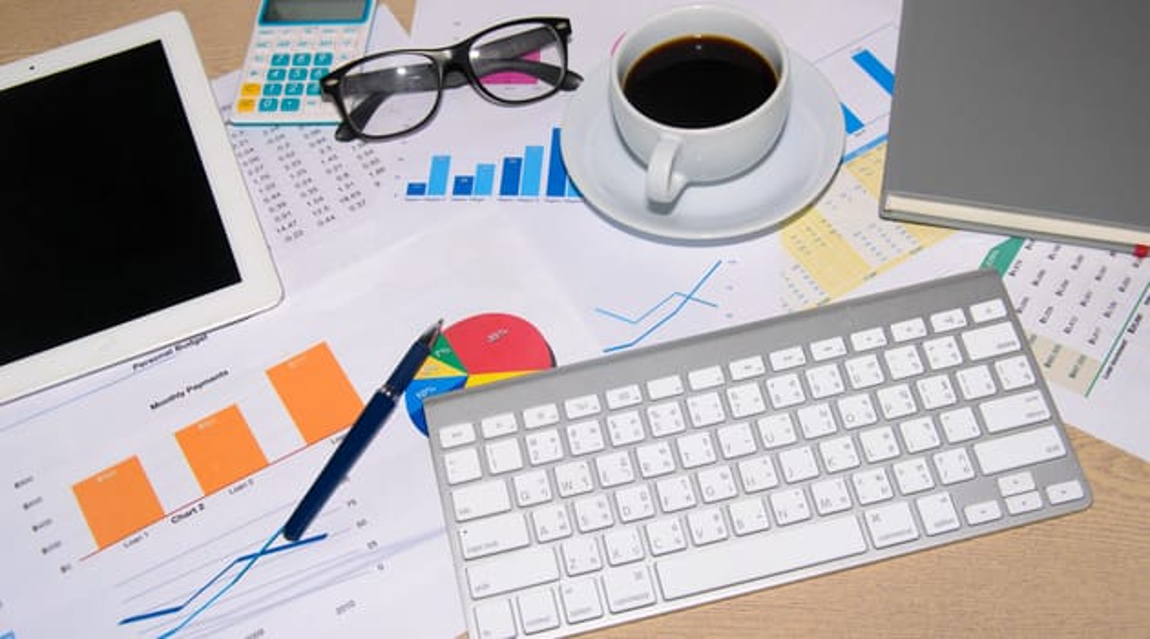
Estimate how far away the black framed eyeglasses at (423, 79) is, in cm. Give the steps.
Opposite edges: (322, 94), (572, 33)
Physical size across the view: about 20.1 cm
Apparent size = sqrt((572 - 322)^2 + (94 - 33)^2) = 257 px
Focal length: about 960 px
Distance from the camera = focal length * physical size / apparent size = 960 * 20.1 / 257 = 75.1 cm
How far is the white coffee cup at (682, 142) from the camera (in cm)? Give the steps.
Opposite edges: (674, 10), (674, 202)
Physical size across the view: about 12.5 cm
Apparent size = 202 - 10 = 192 px
Distance from the camera = focal length * physical size / apparent size = 960 * 12.5 / 192 = 62.5 cm
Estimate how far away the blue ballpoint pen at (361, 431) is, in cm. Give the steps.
Opposite edges: (442, 320), (285, 540)
Physical size across the view: about 17.4 cm
Apparent size = sqrt((442 - 285)^2 + (540 - 320)^2) = 270 px
Distance from the camera = focal length * physical size / apparent size = 960 * 17.4 / 270 = 61.9 cm
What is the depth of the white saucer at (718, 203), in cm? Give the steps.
Opposite edges: (561, 157), (846, 137)
Physical size across the view: about 20.0 cm
Apparent size = sqrt((846 - 561)^2 + (157 - 137)^2) = 286 px
Distance from the camera = focal length * physical size / apparent size = 960 * 20.0 / 286 = 67.1 cm
